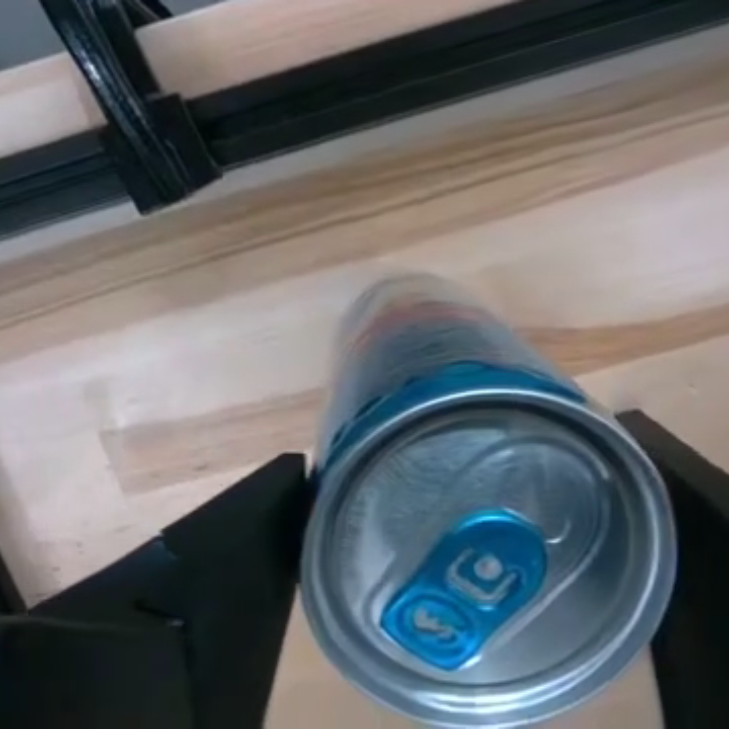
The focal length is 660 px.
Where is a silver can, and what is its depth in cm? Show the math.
Pixel: (491, 549)
Edge pixels: (318, 486), (674, 531)
Span in the image = √((674 - 318)² + (531 - 486)²) = 359 px
Physical span ≈ 4.8 cm
Distance = focal length · physical span / span in the image = 660 · 4.8 / 359 = 8.8 cm
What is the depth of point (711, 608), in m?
0.080
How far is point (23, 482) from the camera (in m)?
0.224
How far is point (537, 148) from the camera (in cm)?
20.0
